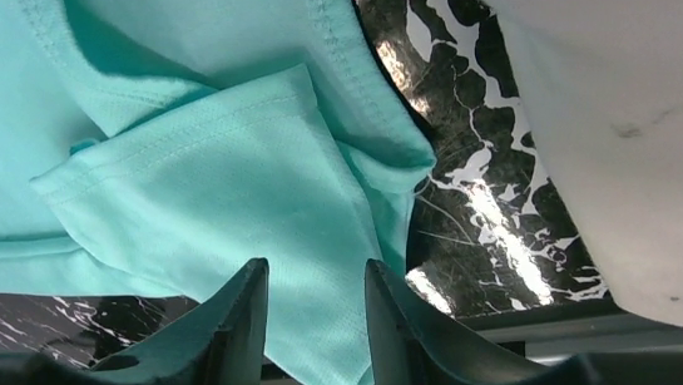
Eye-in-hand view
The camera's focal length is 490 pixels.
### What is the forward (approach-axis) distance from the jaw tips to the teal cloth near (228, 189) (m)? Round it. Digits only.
0.04

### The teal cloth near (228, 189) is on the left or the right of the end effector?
left

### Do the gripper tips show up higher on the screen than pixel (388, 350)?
yes

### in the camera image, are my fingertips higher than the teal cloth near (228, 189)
no

